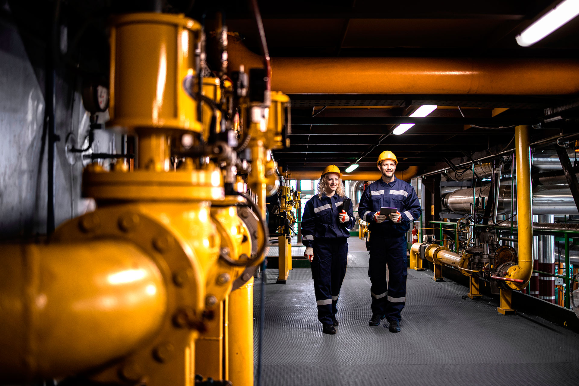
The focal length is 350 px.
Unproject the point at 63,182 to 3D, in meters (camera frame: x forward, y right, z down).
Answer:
(1.27, -0.82, -0.04)

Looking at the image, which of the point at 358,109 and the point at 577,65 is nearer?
the point at 577,65

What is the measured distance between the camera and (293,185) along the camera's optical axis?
14844 mm

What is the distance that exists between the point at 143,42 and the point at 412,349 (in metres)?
3.02

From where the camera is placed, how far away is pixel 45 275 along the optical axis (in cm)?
59

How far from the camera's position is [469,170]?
6.32 metres

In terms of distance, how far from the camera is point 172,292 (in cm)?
74

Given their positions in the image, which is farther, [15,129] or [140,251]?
[15,129]

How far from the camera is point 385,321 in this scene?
3725mm

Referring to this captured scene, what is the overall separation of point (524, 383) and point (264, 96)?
8.52ft

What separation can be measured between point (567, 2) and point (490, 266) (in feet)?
10.3

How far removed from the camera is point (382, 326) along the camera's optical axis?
11.6ft

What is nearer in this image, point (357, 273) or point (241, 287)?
point (241, 287)

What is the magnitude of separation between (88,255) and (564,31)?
3198 mm

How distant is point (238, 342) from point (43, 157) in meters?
1.13

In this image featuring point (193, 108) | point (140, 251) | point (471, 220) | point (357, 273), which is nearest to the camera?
point (140, 251)

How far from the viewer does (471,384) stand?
2.34m

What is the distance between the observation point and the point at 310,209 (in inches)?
143

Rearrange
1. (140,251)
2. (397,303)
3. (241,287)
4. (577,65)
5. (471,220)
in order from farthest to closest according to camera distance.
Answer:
(471,220) > (397,303) > (577,65) > (241,287) > (140,251)

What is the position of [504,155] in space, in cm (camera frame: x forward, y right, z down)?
(489, 298, -52)

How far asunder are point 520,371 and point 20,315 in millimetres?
3081

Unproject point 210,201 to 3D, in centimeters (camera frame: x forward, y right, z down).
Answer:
(127, -29, 3)

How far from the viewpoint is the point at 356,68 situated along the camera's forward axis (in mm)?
2412
